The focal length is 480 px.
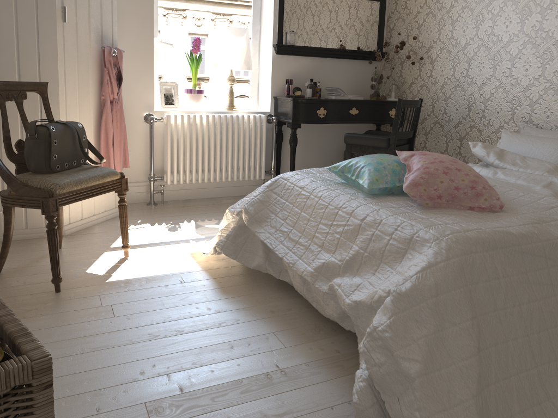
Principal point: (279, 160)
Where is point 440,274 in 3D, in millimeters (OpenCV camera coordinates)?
(432, 304, 1287)

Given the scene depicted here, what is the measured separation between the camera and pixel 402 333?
47.2 inches

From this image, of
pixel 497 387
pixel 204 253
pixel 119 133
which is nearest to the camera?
pixel 497 387

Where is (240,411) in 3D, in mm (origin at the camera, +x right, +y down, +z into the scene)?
(-111, 714, 1365)

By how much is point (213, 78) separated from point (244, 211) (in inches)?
80.4

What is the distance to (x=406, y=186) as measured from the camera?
1.72 m

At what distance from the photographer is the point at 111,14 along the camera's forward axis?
3.07 meters

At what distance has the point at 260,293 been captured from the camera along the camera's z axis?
7.03ft

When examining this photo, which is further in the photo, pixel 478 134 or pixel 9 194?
pixel 478 134

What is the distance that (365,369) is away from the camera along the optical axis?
4.28ft

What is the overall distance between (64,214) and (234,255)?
1.22 meters

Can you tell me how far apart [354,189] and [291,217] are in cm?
30

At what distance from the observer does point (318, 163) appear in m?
4.27

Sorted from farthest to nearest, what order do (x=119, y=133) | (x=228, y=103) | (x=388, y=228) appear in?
(x=228, y=103)
(x=119, y=133)
(x=388, y=228)

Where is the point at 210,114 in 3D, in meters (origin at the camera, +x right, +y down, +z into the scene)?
(-0.52, -0.35, 3.66)

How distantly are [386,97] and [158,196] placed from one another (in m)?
2.20

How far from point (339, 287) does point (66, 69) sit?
2.04m

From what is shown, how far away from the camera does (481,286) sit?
4.35 ft

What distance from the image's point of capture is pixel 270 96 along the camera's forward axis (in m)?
3.98

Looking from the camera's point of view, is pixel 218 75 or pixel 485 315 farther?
pixel 218 75

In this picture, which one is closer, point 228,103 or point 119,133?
point 119,133

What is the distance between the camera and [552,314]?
1391mm

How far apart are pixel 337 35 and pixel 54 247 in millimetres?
2938
